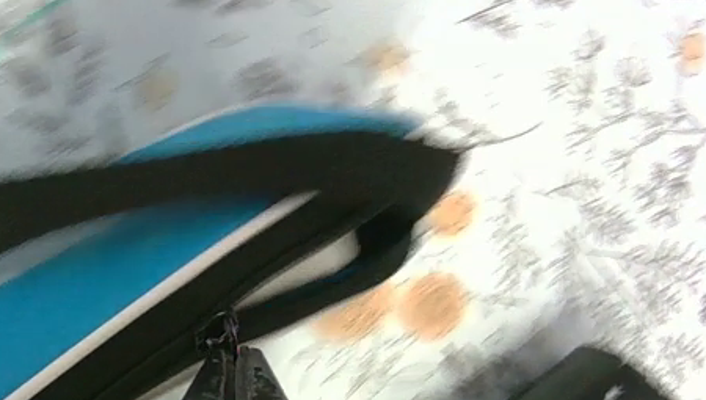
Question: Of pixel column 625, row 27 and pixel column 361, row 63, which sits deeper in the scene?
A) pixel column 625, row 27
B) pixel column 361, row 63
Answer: A)

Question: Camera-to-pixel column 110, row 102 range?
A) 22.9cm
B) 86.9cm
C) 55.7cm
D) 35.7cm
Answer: A)

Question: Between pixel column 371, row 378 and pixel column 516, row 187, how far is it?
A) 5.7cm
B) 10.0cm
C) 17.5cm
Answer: B)

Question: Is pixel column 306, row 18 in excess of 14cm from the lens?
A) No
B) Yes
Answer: B)

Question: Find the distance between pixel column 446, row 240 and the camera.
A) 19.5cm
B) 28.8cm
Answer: B)

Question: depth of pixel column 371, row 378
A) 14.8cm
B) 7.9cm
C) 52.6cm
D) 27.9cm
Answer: D)

